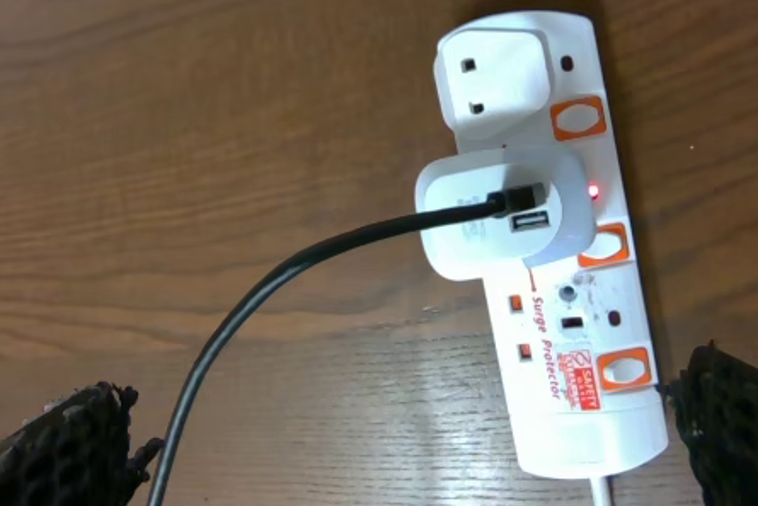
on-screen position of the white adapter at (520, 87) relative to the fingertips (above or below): above
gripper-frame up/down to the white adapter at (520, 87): up: 2.2 cm
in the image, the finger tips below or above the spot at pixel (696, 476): above
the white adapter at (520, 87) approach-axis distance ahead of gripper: 16.2 cm
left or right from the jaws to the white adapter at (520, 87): right
